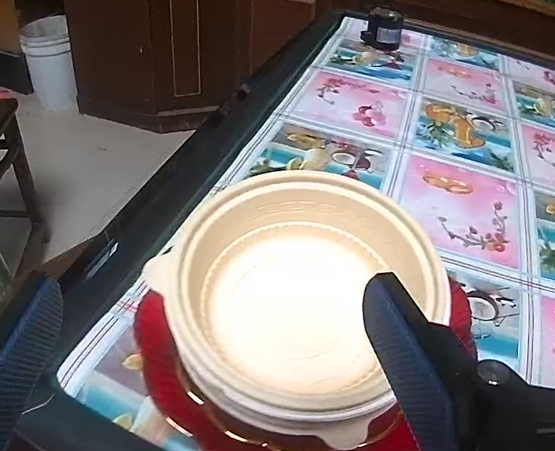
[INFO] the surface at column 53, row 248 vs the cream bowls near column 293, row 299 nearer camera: the cream bowls near column 293, row 299
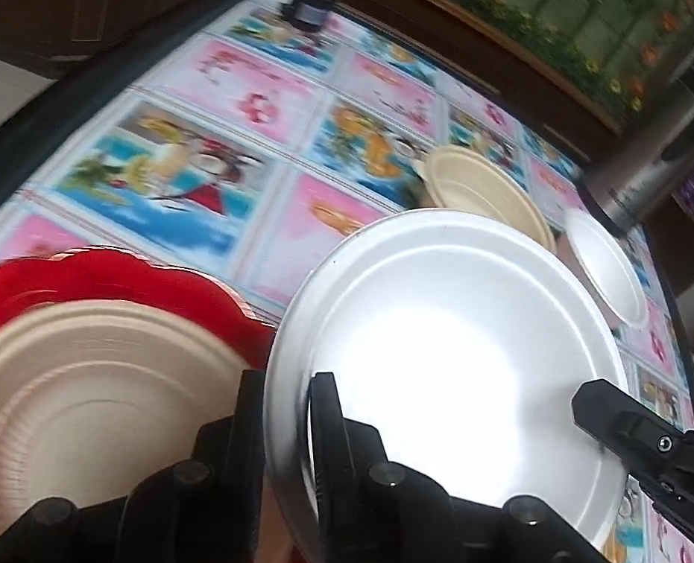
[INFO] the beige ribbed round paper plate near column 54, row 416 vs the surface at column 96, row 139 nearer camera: the beige ribbed round paper plate near column 54, row 416
